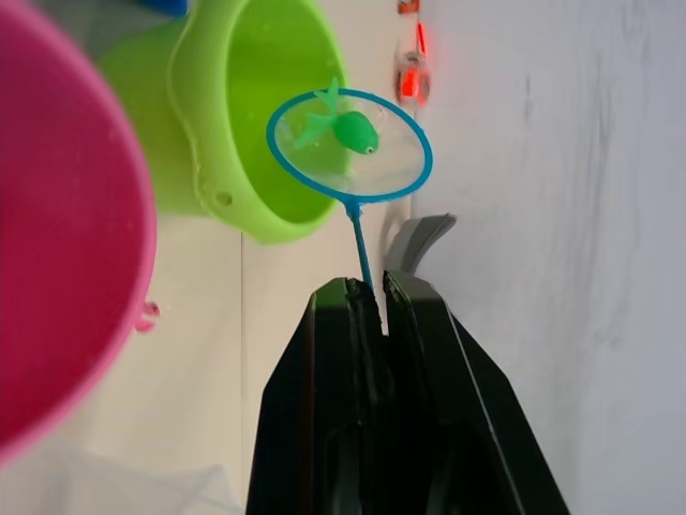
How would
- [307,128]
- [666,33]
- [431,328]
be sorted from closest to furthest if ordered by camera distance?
[431,328] → [307,128] → [666,33]

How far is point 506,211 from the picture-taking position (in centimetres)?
67.2

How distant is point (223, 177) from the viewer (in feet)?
0.61

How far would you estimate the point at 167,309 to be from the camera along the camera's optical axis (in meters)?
0.25

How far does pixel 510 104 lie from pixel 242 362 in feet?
1.83

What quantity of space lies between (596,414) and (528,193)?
0.38 metres

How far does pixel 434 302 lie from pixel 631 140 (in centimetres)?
64.9

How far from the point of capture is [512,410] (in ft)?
0.20

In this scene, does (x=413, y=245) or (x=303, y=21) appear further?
(x=413, y=245)

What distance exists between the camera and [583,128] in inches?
23.44

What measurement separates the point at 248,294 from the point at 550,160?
0.52 meters

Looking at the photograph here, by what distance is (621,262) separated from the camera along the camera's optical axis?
0.61 m

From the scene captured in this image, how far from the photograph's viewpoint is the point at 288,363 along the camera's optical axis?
67mm

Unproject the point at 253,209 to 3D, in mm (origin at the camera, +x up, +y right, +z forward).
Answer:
(20, -41, 194)

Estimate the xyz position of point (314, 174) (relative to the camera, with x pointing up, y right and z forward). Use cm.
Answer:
(3.4, -1.2, 17.8)

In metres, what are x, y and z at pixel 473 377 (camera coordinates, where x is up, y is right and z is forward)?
(-0.018, 0.019, 0.062)

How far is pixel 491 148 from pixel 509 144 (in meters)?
0.03

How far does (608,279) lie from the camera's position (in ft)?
2.06

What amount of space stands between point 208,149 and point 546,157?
0.58 m

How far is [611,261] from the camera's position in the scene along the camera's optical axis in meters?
0.62

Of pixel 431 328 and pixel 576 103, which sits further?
pixel 576 103

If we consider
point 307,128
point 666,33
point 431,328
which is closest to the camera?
point 431,328
